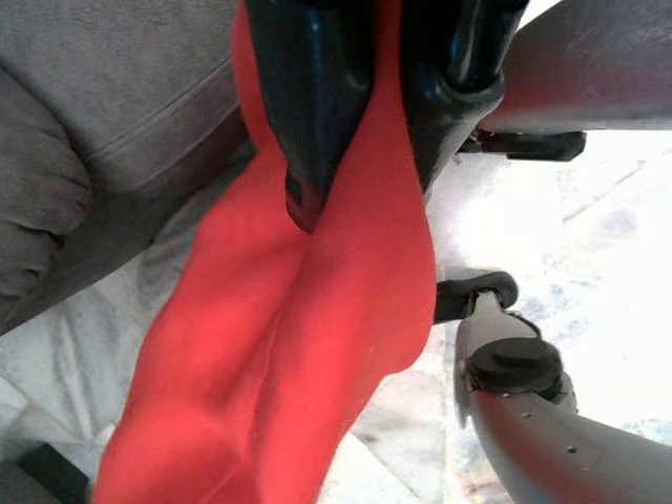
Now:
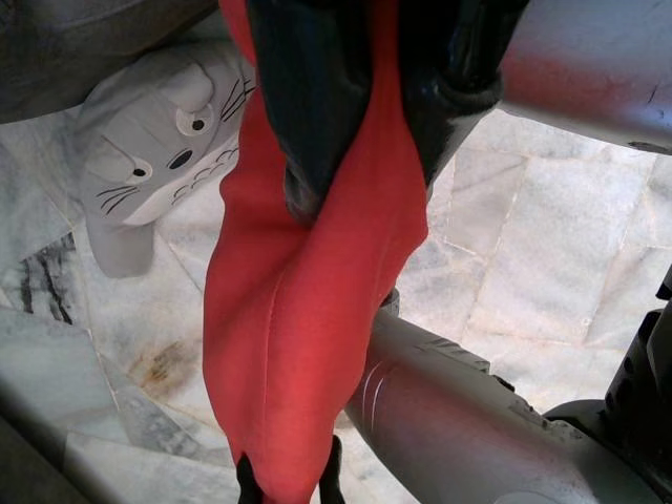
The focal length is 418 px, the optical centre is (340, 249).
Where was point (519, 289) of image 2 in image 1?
out of view
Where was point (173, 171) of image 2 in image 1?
hidden
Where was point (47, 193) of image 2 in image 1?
[145, 327]
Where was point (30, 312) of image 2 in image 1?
hidden
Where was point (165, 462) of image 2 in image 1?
out of view
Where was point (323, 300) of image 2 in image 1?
moved
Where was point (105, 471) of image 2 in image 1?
out of view
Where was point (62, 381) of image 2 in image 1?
out of view
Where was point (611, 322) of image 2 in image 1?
out of view
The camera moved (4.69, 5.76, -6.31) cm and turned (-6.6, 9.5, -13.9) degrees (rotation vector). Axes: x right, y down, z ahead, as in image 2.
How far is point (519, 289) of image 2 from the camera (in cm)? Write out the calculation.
Match in image 1: out of view, so can't triangulate
Estimated depth: about 85.4 cm
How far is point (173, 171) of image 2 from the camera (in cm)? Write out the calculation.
Match in image 1: hidden, so can't triangulate
Estimated depth: about 64.8 cm
